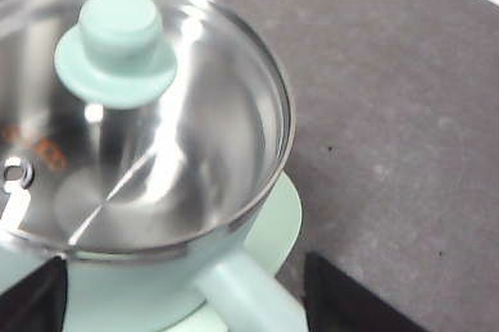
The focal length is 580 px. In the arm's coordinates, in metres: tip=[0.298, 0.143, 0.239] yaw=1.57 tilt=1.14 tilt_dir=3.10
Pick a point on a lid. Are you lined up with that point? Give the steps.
Lid: at (113, 48)
Where the gripper would land if lowered straight down: below the picture
Offset right in the picture ≈ -0.026 m
Offset up in the picture ≈ 0.105 m
Picture right, in the arm's axes = (cos(yaw), sin(yaw)) = (cos(1.57), sin(1.57)) = (0.001, 1.000)
Picture up, in the arm's axes = (-sin(yaw), cos(yaw)) = (-1.000, 0.001)
Move = offset right × picture right + offset up × picture up = -0.026 × (0.001, 1.000) + 0.105 × (-1.000, 0.001) = (-0.105, -0.026) m
Goal = tip + move = (0.298, 0.143) + (-0.105, -0.026) = (0.193, 0.117) m
Length of the move = √((-0.105)² + (-0.026)²) = 0.108 m
Lined up (within 0.02 m)? 0.108 ≥ 0.02, so no
